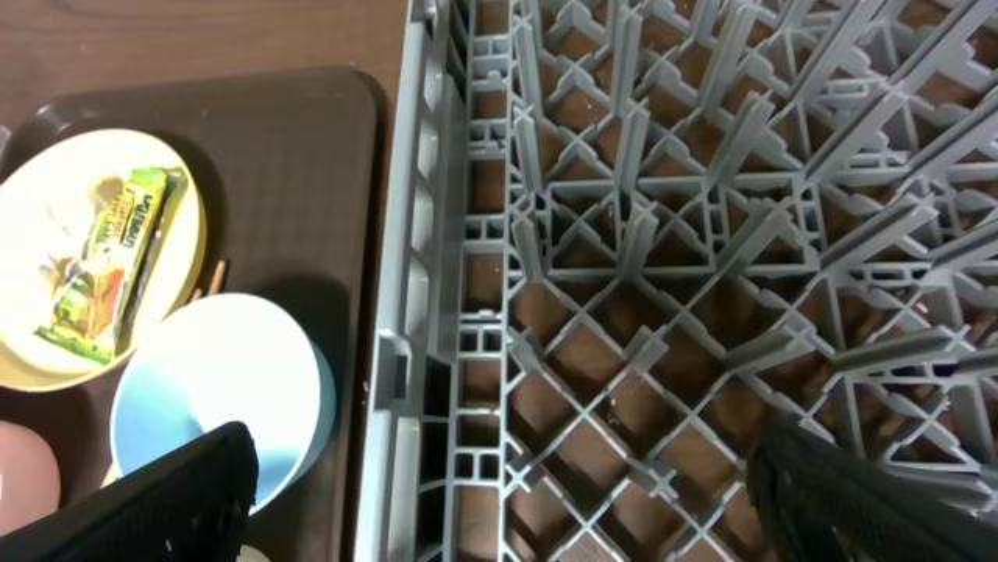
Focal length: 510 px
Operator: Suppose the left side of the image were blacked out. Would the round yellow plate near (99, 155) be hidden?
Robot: yes
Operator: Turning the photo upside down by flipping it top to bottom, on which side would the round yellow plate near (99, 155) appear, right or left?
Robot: left
